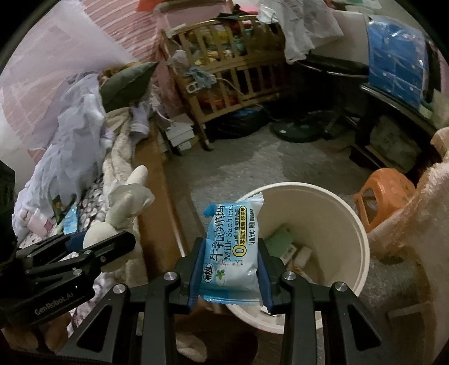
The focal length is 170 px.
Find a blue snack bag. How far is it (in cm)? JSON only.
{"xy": [229, 266], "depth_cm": 9.8}
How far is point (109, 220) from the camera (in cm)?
12.9
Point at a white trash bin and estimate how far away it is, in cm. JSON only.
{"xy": [323, 223], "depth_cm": 33.2}
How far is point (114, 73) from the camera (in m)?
0.349
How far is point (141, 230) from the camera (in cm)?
23.4
